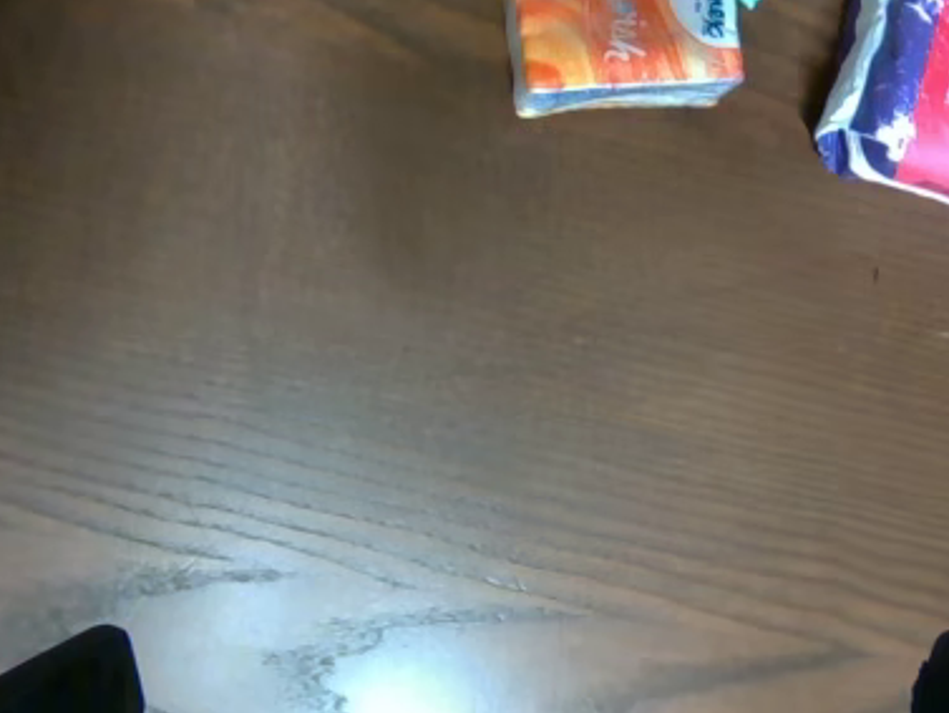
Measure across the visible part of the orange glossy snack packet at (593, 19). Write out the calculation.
Physical span ≈ 7.3 cm
Endpoints: (507, 25), (735, 11)
Span in the image = √((735 − 507)² + (25 − 11)²) = 228 px
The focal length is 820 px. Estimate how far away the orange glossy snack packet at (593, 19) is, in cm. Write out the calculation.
Distance = focal length × physical span ÷ span in the image = 820 × 7.3 ÷ 228 = 26.3 cm
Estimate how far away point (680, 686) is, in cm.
31.3
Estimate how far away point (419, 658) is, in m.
0.30
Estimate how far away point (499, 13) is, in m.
0.28
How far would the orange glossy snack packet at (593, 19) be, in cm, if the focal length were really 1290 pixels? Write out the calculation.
Distance = focal length × physical span ÷ span in the image = 1290 × 7.3 ÷ 228 = 41.3 cm
